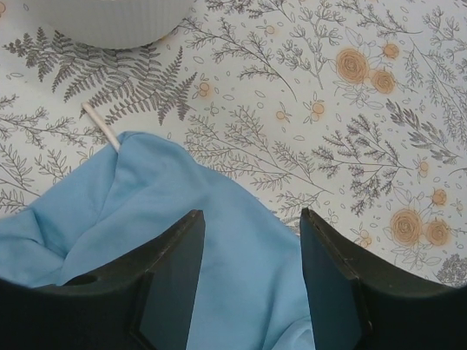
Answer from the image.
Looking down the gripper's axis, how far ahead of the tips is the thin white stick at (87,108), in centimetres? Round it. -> 14 cm or so.
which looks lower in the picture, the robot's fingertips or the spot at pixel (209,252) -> In the picture, the spot at pixel (209,252) appears lower than the robot's fingertips.
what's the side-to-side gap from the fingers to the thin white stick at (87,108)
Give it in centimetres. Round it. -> 14 cm to the left or so.
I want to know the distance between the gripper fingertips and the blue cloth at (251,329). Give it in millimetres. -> Around 183 mm, I'd say.
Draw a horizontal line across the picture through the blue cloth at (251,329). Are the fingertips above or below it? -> The fingertips appear above the blue cloth at (251,329) in the picture.
